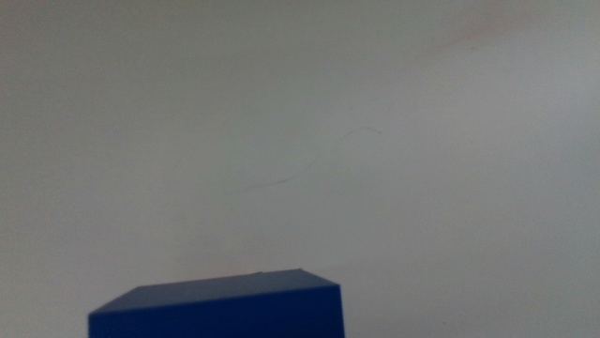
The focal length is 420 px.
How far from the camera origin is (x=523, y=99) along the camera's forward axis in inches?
10.35

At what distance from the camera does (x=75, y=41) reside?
269 millimetres

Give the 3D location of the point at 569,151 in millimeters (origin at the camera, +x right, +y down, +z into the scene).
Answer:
(163, -12, 262)

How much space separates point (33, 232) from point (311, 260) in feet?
0.57

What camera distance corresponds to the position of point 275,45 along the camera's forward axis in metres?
0.27

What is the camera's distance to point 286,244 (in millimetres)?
264

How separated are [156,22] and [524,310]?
0.949 ft

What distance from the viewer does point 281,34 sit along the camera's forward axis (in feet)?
0.87

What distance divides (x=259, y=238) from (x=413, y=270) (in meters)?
0.10

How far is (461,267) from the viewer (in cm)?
26.2

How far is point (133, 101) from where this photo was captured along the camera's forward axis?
0.27 metres

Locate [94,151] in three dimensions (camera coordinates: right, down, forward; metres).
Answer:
(-0.132, -0.012, 0.267)

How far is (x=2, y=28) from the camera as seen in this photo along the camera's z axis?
0.27 m

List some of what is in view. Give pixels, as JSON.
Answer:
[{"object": "blue cube", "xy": [220, 305]}]

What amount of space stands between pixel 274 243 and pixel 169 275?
0.07 metres
